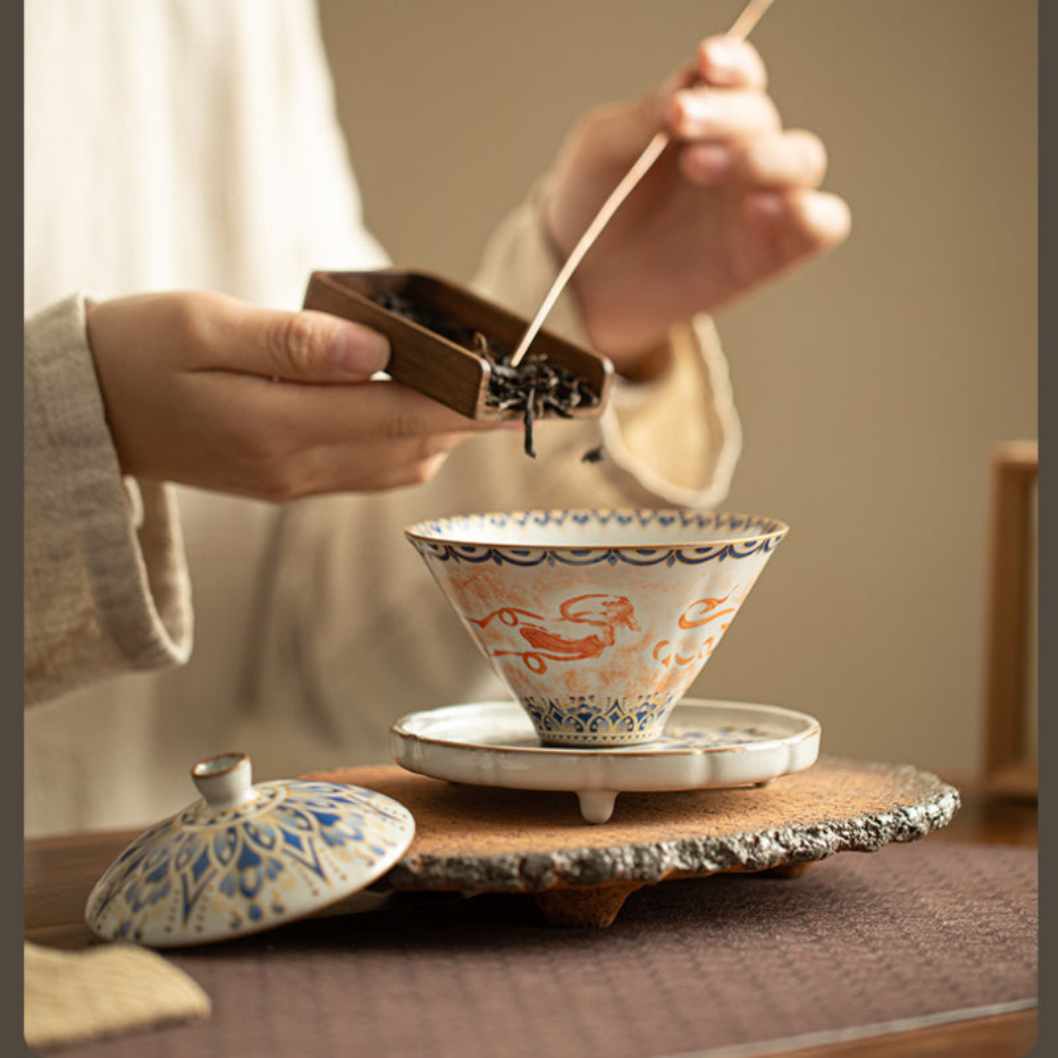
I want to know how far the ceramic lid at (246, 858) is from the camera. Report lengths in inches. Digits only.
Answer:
19.9
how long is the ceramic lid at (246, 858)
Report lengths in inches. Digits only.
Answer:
3.3
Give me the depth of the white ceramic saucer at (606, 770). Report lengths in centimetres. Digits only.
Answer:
54.5
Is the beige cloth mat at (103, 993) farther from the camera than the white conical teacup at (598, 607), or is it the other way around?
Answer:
white conical teacup
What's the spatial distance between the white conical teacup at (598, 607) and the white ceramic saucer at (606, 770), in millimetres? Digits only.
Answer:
44
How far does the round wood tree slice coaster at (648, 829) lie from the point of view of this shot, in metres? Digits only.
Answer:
0.544
